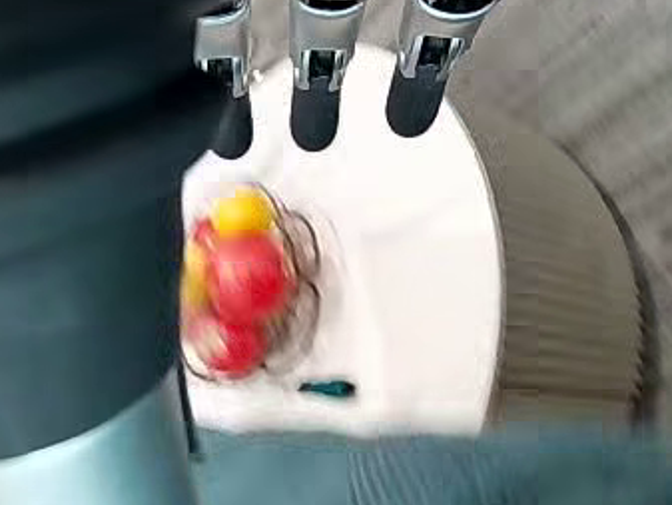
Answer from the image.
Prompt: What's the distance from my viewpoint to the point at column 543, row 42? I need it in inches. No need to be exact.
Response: Close to 32 in.

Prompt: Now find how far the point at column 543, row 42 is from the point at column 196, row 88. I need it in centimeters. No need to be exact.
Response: About 84 cm apart.

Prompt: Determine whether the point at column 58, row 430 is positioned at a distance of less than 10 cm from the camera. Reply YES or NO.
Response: YES

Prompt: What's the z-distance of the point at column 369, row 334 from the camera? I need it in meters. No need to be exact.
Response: Close to 0.57 m.

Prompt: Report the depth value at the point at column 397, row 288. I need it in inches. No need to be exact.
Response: Its depth is about 22 in.

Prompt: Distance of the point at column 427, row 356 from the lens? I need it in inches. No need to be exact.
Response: I'd estimate 21 in.

